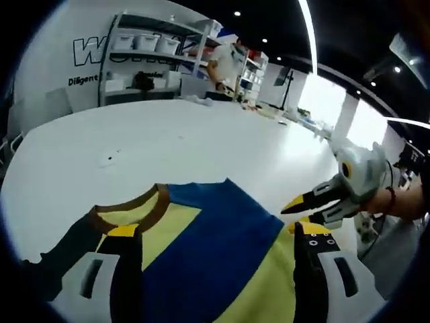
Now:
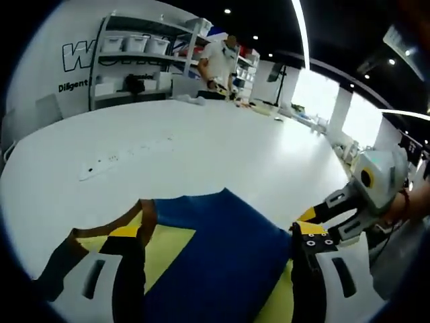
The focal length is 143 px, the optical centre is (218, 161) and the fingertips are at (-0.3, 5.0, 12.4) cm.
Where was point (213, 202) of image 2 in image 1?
[217, 190]
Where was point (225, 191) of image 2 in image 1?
[227, 181]
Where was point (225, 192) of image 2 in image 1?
[227, 181]
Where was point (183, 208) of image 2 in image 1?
[192, 192]
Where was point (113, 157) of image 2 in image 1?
[127, 149]
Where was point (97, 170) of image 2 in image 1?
[113, 160]
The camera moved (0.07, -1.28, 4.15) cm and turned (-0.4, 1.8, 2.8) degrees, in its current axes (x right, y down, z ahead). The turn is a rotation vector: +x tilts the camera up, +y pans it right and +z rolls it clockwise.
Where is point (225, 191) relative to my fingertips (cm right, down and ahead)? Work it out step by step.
Same point in image 1: (227, 181)
Lens distortion: small
Without the rotation = (227, 181) rotated by (0.4, -1.8, -2.8) degrees = (223, 180)
Shift in y = 180 − 191 = -11 px
Pixels from centre = 180 − 161 = 19 px
Depth = (focal length × move down − pixels from centre × move ahead) ÷ shift = (143 × (-1.28) − 19 × 4.15) ÷ (-11) = (-183.04 − 78.85) ÷ (-11) = -261.89 ÷ (-11) = 23.8 cm
Right of the camera = (x − centre x) × depth ÷ focal length = (225 − 218) × 23.8 ÷ 143 = 1.2 cm
Down from the camera = (y − centre y) × depth ÷ focal length = (191 − 161) × 23.8 ÷ 143 = 5.0 cm
Offset = (right, down, depth) − fingertips = (1.2, 5.0, 23.8) − (-0.3, 5.0, 12.4) = (1.5, 0.0, 11.4) cm
Between the fingers? no
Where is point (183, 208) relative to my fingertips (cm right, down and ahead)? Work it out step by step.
Same point in image 1: (192, 192)
Lens distortion: small
Without the rotation = (192, 192) rotated by (0.4, -1.8, -2.8) degrees = (189, 192)
Shift in y = 192 − 208 = -16 px
Pixels from centre = 192 − 161 = 31 px
Depth = (focal length × move down − pixels from centre × move ahead) ÷ shift = (143 × (-1.28) − 31 × 4.15) ÷ (-16) = (-183.04 − 128.65) ÷ (-16) = -311.69 ÷ (-16) = 19.5 cm
Right of the camera ≈ -5.0 cm
Down from the camera ≈ 6.8 cm
Offset = (right, down, depth) − fingertips = (-5.0, 6.8, 19.5) − (-0.3, 5.0, 12.4) = (-4.7, 1.8, 7.1) cm
Between the fingers? no
